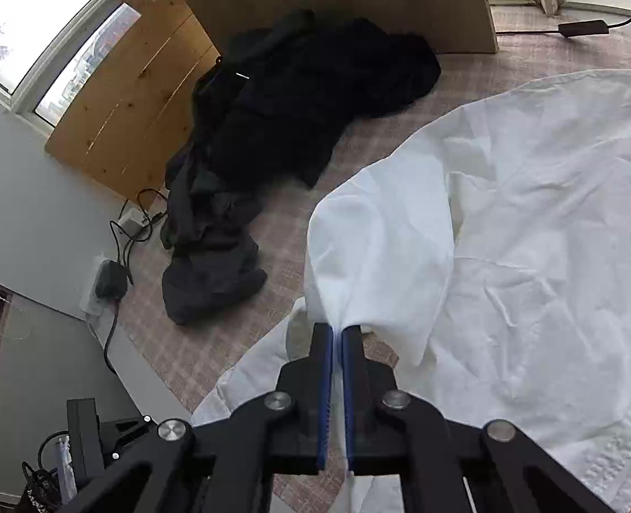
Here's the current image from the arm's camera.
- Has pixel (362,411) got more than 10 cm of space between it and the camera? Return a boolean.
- false
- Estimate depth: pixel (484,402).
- Roughly 19.1 cm from the viewpoint.
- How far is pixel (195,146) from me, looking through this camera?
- Close to 48.5 cm.
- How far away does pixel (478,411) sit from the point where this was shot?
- Around 19.0 cm.
